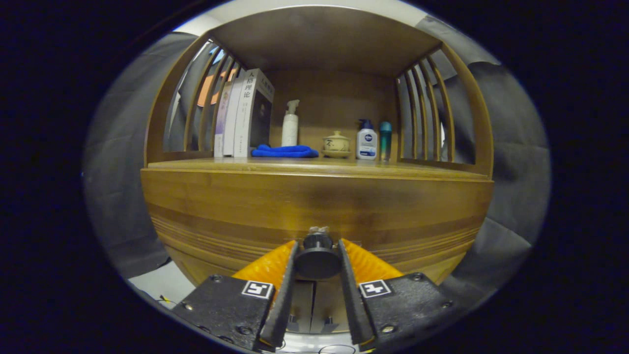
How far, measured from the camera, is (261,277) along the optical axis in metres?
0.08

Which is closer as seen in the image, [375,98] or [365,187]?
[365,187]

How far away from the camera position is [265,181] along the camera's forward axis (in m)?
0.13

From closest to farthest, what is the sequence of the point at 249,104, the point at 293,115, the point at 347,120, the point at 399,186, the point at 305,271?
the point at 305,271, the point at 399,186, the point at 249,104, the point at 293,115, the point at 347,120

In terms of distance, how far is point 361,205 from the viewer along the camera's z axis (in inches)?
5.29

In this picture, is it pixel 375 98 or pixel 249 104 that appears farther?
pixel 375 98

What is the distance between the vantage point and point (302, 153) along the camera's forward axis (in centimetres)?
33.5

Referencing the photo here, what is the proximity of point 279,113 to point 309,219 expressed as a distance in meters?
0.44

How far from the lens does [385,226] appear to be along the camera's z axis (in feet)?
0.45

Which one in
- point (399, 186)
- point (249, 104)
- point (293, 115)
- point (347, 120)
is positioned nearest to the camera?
point (399, 186)

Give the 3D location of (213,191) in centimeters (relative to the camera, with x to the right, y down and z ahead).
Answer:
(-10.3, 1.4, 13.0)

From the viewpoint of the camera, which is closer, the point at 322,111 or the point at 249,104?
the point at 249,104

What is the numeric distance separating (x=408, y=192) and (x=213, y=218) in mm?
198

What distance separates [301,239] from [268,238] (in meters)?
0.03

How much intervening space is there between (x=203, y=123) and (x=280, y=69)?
1.165 feet

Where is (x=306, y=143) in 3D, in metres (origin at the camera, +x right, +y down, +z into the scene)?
(-0.039, -0.127, 0.475)

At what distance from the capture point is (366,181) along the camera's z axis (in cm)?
13.0

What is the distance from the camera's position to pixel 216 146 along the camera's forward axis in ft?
1.05

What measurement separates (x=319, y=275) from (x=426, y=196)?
0.428ft

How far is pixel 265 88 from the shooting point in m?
0.35

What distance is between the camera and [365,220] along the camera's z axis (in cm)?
13.7

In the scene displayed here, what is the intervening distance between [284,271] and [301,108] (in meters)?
0.49

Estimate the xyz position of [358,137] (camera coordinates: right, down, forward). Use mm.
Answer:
(118, -144, 445)
